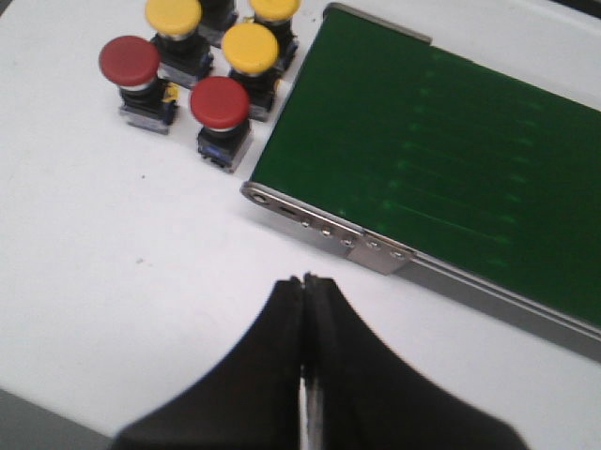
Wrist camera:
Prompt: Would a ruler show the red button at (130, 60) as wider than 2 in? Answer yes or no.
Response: No.

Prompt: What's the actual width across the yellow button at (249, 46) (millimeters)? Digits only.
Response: 38

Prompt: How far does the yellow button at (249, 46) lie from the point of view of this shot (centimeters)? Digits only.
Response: 30.9

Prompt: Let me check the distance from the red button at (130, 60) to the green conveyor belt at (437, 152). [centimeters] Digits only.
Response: 20.9

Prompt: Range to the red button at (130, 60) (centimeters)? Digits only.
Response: 29.9

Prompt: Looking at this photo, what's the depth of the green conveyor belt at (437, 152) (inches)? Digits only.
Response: 12.0

